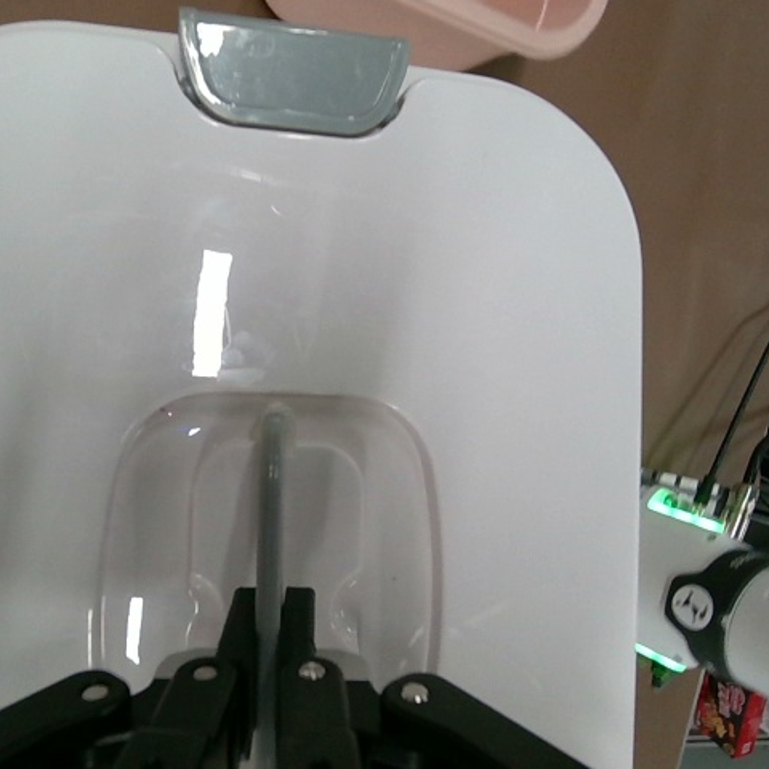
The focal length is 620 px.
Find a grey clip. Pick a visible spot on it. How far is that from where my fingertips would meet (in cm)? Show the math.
Where the fingertips would meet: at (272, 626), depth ≈ 16.4 cm
Grey clip: at (258, 72), depth ≈ 17.0 cm
Ahead = object depth − fingertip depth = 17.0 − 16.4 = 0.6 cm
Right of the fingertips ≈ -0.4 cm
Down from the fingertips ≈ -15.0 cm
Distance = √(ahead² + right² + down²) = √(0.6² + (-0.4)² + (-15.0)²) = 15.0 cm
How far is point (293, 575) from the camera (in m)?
0.19
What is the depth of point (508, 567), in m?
0.20
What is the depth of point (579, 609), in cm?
19.4
